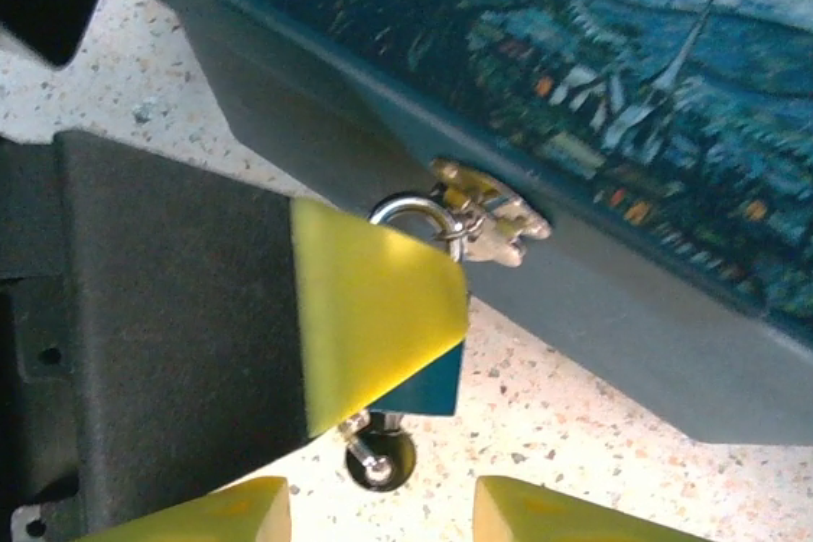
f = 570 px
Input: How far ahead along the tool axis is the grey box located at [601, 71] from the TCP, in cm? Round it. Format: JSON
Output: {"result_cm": 3}
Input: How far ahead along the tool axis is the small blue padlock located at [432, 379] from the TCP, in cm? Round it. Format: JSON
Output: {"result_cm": 2}
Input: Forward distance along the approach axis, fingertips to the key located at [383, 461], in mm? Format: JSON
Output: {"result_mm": 15}
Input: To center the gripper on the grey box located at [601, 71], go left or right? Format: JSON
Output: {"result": "right"}
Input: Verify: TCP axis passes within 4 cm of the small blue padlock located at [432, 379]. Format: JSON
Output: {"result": true}
